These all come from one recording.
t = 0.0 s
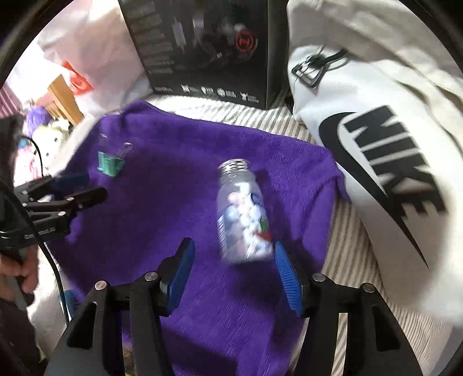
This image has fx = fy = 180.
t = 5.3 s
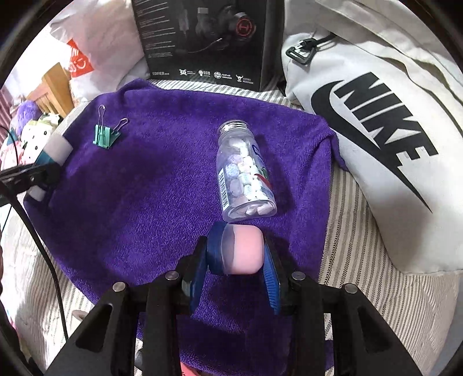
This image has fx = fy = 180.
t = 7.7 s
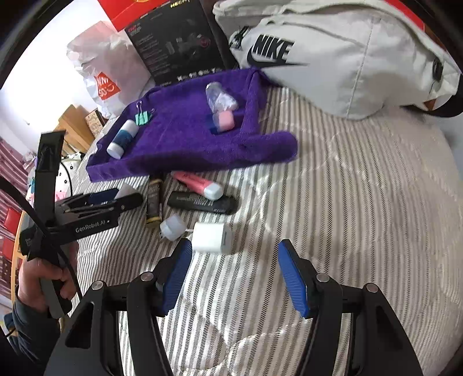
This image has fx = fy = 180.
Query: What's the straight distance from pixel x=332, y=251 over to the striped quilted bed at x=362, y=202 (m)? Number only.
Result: 0.060
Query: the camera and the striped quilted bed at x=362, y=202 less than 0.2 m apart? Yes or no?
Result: yes
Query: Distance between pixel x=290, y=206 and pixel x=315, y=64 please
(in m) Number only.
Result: 0.179
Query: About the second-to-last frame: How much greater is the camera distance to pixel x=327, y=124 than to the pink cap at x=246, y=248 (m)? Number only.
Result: 0.026
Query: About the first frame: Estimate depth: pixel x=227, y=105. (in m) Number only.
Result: 0.229
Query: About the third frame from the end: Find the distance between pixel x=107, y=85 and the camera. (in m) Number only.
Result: 0.197
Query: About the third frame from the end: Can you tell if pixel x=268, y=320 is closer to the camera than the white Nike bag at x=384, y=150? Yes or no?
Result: no
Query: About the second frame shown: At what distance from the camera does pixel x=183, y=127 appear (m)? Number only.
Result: 0.178
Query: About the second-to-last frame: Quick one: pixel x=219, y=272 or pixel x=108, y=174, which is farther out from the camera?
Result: pixel x=108, y=174
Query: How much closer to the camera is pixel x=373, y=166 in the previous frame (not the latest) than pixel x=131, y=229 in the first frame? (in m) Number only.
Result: 0.048
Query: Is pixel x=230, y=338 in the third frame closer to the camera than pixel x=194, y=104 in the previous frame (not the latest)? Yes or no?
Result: yes
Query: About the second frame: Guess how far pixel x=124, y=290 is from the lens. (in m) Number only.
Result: 0.061
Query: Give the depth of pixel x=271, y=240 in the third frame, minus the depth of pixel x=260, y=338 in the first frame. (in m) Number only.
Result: 0.053
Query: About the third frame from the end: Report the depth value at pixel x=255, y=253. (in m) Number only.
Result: 0.110
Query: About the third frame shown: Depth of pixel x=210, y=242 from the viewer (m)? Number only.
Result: 0.146
